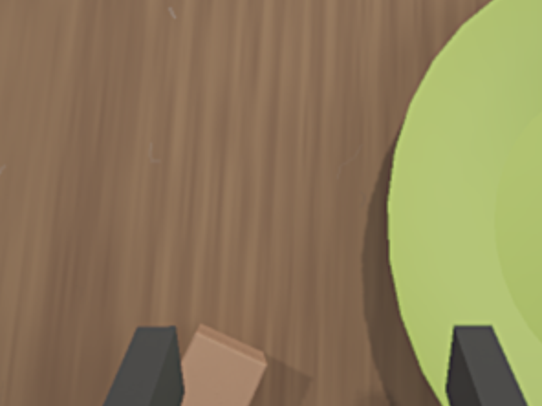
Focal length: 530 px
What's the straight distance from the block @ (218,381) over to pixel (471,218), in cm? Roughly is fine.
Approximately 11 centimetres.
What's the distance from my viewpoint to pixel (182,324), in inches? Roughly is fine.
Approximately 8 inches.
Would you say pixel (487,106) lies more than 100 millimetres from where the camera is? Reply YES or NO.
YES.
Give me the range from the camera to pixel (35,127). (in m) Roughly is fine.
Approximately 0.20 metres.
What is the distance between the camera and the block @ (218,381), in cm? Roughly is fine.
Approximately 17 centimetres.
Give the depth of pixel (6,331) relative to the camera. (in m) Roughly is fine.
Approximately 0.19 metres.
